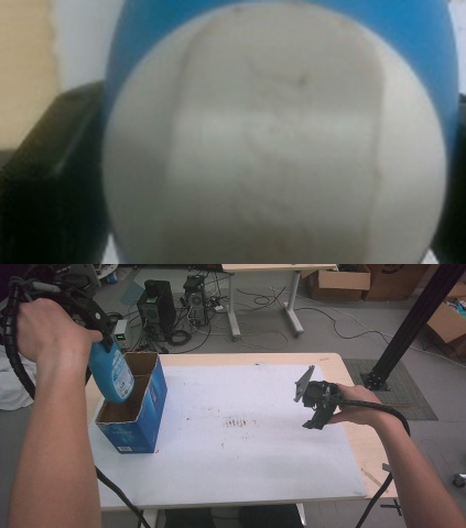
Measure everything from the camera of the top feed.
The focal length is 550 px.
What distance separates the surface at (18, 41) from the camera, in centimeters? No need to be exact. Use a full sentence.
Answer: The estimated depth of the surface at (18, 41) from the camera is 45 centimeters.
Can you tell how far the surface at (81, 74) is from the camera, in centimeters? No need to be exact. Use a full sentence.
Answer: The surface at (81, 74) has a depth from the camera of 44 centimeters.
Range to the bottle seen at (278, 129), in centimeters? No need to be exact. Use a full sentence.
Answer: The camera sees the bottle seen at (278, 129) at a depth of 7 centimeters.
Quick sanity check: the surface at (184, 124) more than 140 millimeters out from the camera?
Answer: no
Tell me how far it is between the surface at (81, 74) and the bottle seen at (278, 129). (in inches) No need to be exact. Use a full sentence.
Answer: The real-world distance between the surface at (81, 74) and the bottle seen at (278, 129) is approximately 16 inches.
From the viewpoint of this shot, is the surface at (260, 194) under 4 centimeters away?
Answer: no
